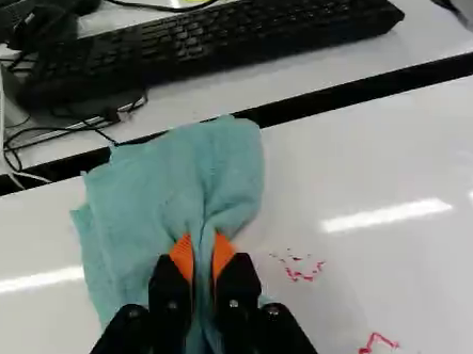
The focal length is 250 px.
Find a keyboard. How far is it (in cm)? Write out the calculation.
Pixel: (223, 37)
Opposite edges: (21, 85), (386, 0)
Apparent size = sqrt((386 - 21)**2 + (85 - 0)**2) = 375 px
True size ~ 43.7 cm
Depth = focal length * true size / apparent size = 250 * 43.7 / 375 = 29.1 cm
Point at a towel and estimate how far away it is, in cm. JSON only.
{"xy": [160, 188], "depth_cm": 21.2}
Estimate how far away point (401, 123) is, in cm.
23.5
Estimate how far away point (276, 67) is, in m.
0.29
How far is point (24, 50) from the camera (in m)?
0.37
